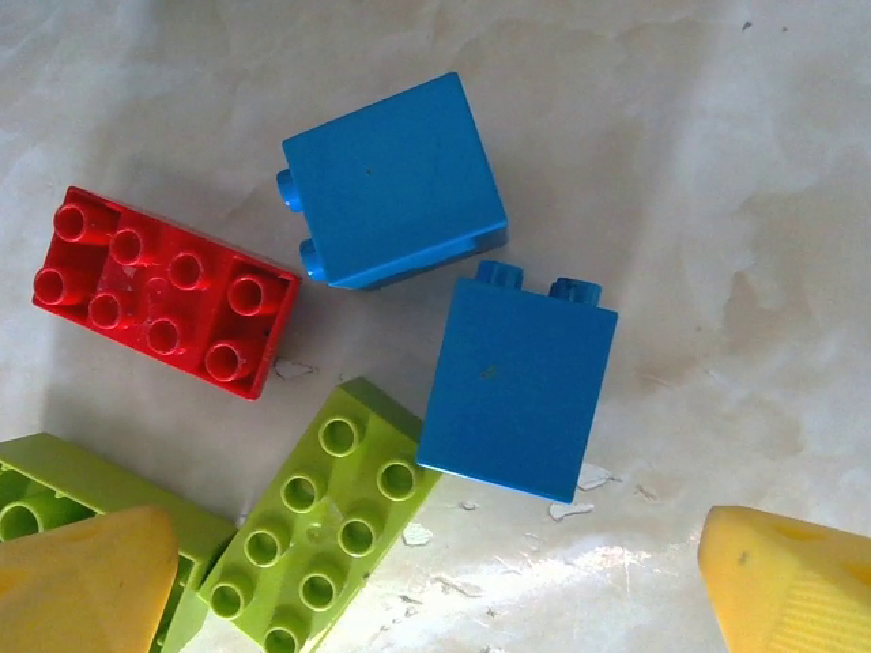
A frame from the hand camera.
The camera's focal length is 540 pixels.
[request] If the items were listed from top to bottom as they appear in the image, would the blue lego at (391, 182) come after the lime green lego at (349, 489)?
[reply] No
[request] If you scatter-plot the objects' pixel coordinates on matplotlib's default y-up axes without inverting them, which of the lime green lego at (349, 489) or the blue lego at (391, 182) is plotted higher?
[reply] The lime green lego
